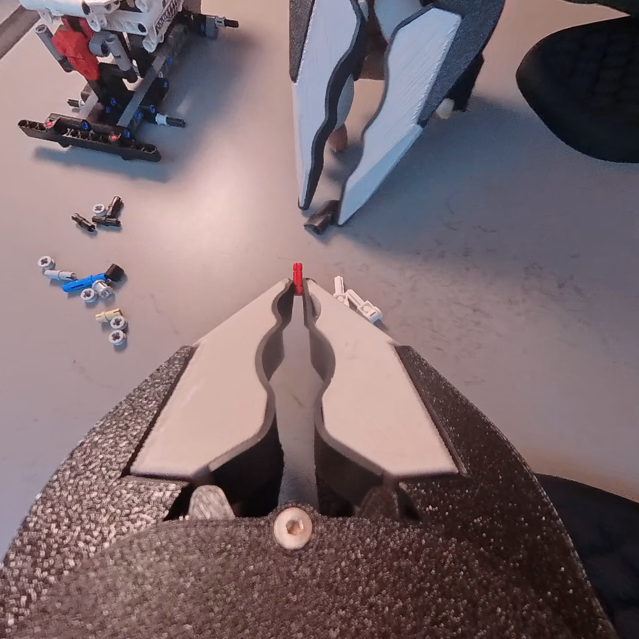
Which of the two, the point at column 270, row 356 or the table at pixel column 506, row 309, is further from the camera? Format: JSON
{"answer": "table at pixel column 506, row 309"}
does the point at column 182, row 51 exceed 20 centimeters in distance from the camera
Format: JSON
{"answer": true}
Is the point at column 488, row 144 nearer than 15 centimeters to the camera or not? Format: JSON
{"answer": false}
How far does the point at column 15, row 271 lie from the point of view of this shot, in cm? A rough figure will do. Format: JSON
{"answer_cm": 19}
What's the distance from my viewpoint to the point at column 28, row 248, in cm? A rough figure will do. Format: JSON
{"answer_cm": 19}
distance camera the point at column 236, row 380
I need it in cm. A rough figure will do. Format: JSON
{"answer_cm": 8}
